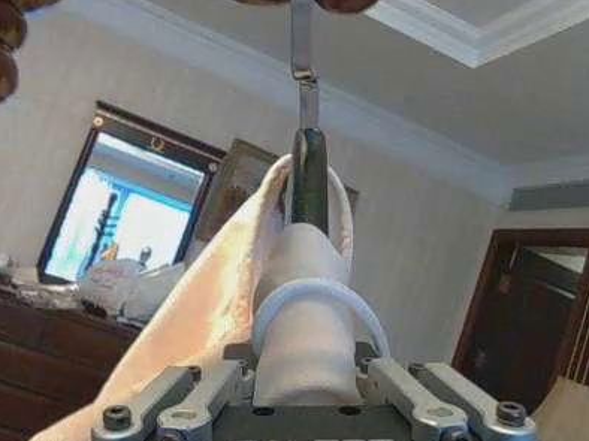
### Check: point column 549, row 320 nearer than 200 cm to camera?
nope

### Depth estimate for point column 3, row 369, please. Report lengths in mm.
approx. 2486 mm

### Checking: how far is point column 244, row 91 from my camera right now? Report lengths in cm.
approx. 338.1 cm

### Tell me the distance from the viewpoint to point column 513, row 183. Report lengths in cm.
approx. 385.1 cm

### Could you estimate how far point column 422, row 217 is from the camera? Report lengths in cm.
approx. 372.4 cm

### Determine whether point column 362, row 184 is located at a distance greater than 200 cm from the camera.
yep

